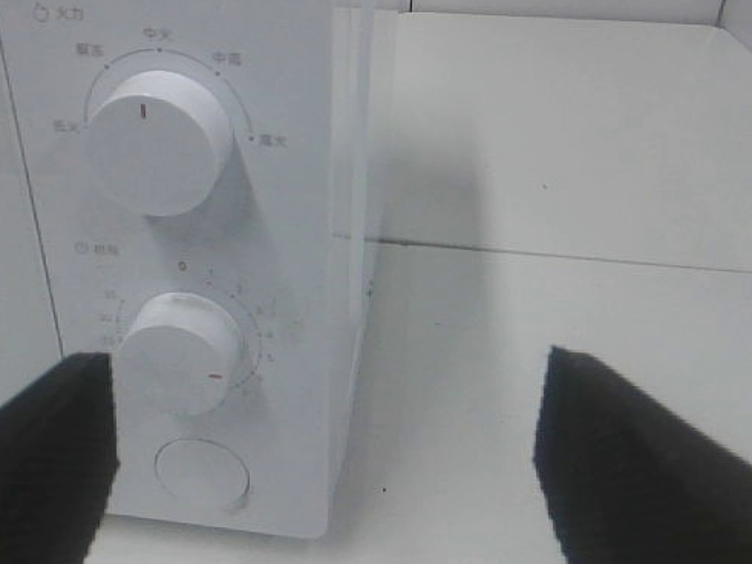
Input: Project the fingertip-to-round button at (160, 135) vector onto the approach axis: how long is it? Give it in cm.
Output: 9.5
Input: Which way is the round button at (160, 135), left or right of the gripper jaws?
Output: left
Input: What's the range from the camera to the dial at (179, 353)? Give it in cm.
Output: 23.6
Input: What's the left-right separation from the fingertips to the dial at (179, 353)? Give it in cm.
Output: left: 4.3
